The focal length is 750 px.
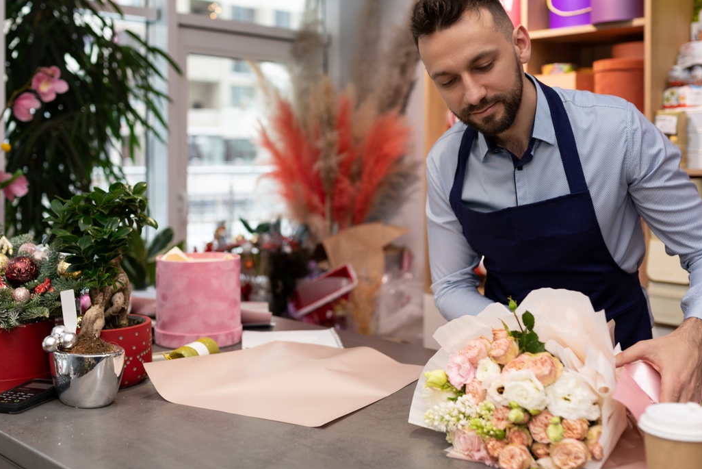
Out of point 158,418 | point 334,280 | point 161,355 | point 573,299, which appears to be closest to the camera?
point 573,299

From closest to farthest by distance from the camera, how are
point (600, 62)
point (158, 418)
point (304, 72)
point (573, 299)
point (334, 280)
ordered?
1. point (573, 299)
2. point (158, 418)
3. point (600, 62)
4. point (334, 280)
5. point (304, 72)

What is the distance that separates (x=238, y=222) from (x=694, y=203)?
3214 mm

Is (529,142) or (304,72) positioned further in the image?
(304,72)

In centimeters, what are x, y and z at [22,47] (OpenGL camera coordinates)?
(-129, 74, -296)

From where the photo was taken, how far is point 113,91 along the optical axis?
3.14 metres

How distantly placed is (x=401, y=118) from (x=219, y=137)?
1086mm

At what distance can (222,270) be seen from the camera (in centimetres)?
171

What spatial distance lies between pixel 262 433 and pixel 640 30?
85.0 inches

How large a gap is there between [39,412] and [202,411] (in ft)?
0.91

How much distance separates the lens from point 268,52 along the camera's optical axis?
4383mm

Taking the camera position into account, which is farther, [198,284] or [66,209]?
[198,284]

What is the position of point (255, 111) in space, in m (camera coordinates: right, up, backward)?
(-0.56, 0.72, -4.37)

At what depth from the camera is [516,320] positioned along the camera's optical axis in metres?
1.08

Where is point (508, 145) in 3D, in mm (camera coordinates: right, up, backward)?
(349, 197, -1654)

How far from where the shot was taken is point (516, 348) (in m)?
1.03

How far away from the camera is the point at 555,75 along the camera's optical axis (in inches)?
109

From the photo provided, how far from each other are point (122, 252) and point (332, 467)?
0.66 m

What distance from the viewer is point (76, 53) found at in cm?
302

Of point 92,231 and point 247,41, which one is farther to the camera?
point 247,41

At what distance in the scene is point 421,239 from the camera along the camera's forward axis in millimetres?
4018

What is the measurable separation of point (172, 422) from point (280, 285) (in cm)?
214

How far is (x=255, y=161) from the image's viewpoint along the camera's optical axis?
4.44 metres
